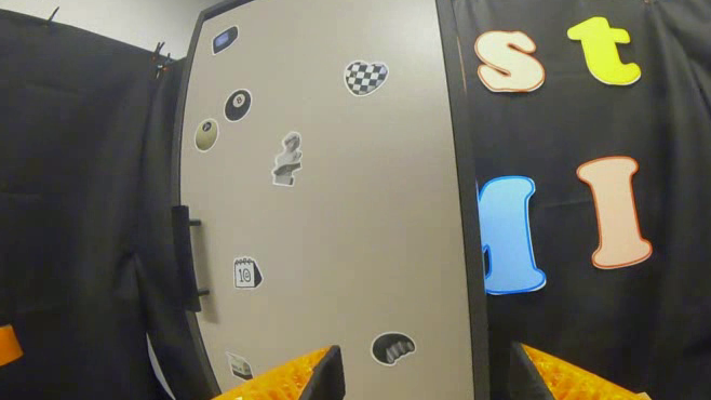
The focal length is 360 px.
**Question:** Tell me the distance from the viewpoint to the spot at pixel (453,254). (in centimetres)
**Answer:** About 30.5cm.

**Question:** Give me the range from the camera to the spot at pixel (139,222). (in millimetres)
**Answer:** The spot at pixel (139,222) sits about 1016mm away.

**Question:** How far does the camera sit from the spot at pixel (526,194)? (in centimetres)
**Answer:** The spot at pixel (526,194) sits about 81.0cm away.

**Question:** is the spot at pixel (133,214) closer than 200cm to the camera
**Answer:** Yes

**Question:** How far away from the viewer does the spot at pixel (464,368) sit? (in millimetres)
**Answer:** Around 296mm.

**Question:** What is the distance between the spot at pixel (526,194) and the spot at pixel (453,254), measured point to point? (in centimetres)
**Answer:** My estimate is 61.7cm.

